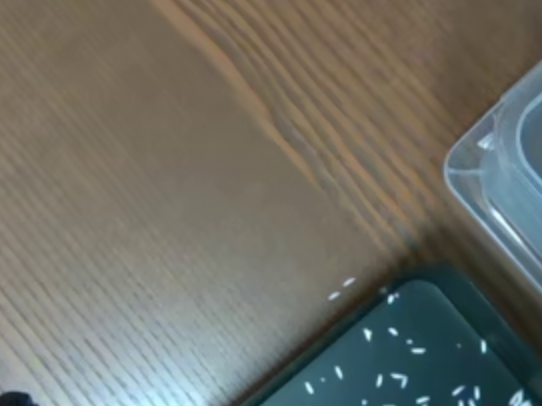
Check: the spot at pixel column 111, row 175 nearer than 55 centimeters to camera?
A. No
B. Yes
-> B.
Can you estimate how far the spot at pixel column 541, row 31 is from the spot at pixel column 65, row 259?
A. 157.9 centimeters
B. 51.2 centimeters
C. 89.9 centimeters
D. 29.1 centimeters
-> D.
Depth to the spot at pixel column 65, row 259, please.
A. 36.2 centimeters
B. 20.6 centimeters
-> A.
